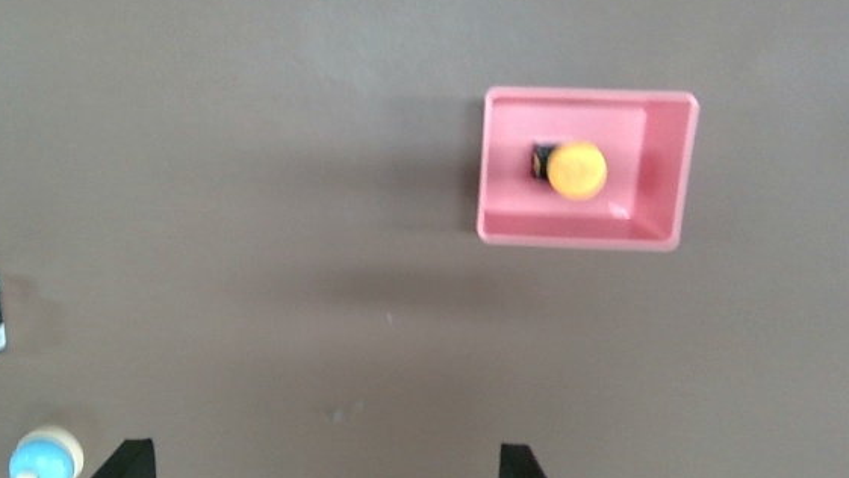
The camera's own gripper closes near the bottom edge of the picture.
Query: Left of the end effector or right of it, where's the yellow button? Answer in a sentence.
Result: For alignment with the yellow button, the direction of travel is right.
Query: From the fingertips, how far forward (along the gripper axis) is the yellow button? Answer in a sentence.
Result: Projected onto the approach axis, the distance from the fingertips to the yellow button comes to 248 mm.
